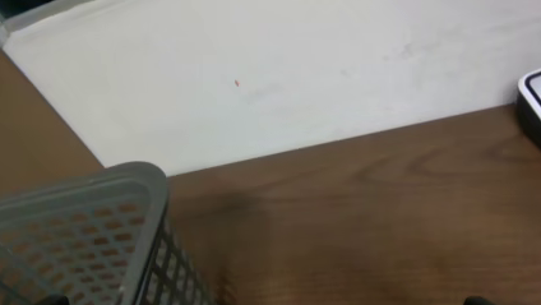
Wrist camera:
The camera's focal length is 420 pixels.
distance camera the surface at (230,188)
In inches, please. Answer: I'd say 30.0 inches.
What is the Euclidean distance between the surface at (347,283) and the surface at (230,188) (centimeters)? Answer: My estimate is 29.7 centimeters.
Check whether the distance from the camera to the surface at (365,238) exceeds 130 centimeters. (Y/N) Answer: N.
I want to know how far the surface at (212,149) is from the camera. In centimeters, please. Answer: Roughly 79.7 centimeters.
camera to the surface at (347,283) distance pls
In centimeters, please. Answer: The camera is 55.4 centimeters from the surface at (347,283).
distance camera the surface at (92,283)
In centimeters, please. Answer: Somewhere near 54.3 centimeters.
